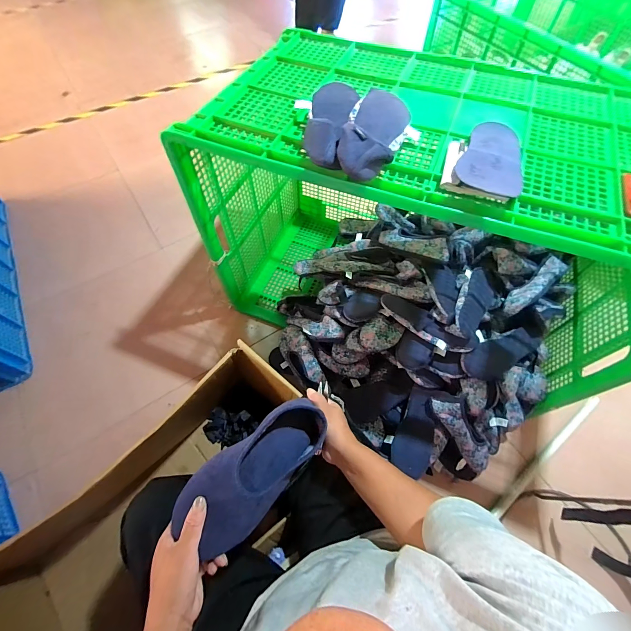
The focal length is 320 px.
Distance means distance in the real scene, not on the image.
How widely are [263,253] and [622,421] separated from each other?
152.7cm

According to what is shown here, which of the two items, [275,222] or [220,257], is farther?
[275,222]

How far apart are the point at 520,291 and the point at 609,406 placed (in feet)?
2.758

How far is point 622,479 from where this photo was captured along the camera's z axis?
125.2cm

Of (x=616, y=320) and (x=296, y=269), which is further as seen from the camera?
(x=296, y=269)

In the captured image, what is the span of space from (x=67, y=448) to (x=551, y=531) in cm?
138.5

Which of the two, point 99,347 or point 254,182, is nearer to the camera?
point 254,182

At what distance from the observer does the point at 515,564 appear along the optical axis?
25.5 cm

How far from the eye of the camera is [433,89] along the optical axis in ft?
2.420

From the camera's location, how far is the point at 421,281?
94.3cm

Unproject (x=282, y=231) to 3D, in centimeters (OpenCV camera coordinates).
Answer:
(-13.3, -33.8, 130.1)

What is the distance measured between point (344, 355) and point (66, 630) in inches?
37.57

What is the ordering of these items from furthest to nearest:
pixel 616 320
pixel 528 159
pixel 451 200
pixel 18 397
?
pixel 18 397 > pixel 616 320 > pixel 528 159 > pixel 451 200

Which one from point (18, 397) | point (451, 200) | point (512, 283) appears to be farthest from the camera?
point (18, 397)

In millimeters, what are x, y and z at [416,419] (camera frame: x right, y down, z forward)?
(260, 267, 830)

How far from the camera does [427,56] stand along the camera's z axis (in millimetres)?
798

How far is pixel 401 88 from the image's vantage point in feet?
2.362

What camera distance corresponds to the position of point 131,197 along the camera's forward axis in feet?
4.819

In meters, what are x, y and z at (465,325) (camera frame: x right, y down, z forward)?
(0.365, 0.025, 0.781)

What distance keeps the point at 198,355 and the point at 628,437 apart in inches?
65.14

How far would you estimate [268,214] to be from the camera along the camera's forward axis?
3.675ft

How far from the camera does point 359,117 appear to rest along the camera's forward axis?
1.838 ft

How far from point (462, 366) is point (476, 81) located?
67.7 cm
